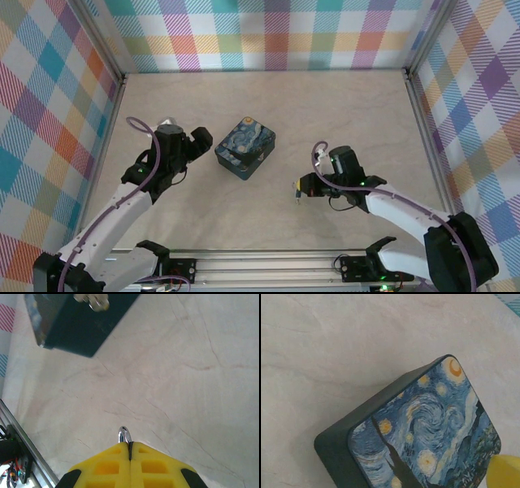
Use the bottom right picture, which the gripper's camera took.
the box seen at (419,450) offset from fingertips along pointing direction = 11.5 centimetres
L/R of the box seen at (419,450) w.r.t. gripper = Right
